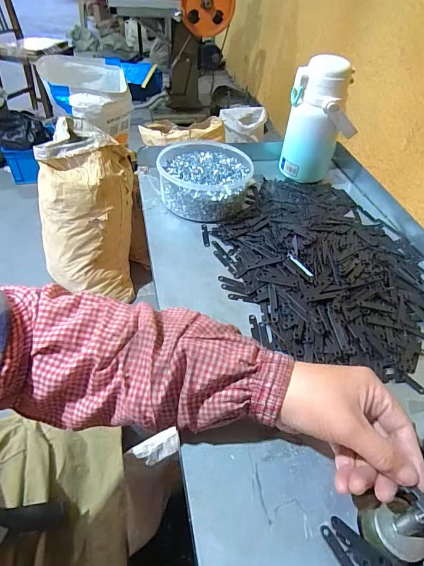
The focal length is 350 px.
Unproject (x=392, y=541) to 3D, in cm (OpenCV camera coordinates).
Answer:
(13.4, 18.9, 27.0)

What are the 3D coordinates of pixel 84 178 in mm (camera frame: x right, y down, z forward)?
(-418, -347, 1144)

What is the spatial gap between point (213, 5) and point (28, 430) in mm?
2581

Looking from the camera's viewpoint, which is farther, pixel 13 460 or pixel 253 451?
pixel 13 460

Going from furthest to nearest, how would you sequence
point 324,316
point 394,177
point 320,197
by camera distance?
point 394,177 > point 320,197 > point 324,316

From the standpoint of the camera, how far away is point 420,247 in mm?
523

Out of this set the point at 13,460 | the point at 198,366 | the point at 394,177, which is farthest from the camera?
the point at 394,177

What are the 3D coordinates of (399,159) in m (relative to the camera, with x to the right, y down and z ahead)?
(0.816, -0.540, 1.485)

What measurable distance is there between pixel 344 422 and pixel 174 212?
39.1 centimetres

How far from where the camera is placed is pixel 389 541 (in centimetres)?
27.0

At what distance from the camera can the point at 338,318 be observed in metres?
0.41

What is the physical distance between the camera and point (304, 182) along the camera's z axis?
25.70 inches

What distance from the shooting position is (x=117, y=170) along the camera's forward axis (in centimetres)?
119.6

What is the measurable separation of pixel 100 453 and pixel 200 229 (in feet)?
1.20

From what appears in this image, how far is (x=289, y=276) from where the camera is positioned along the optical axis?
1.484ft

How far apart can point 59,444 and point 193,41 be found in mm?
2612

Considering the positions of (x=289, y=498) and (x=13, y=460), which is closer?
(x=289, y=498)

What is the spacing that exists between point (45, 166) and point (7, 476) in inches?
37.34

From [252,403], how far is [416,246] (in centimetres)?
40.1

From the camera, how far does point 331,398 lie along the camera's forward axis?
26.7 cm

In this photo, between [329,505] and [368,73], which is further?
[368,73]

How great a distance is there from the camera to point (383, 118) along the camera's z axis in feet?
5.18

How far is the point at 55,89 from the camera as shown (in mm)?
1272
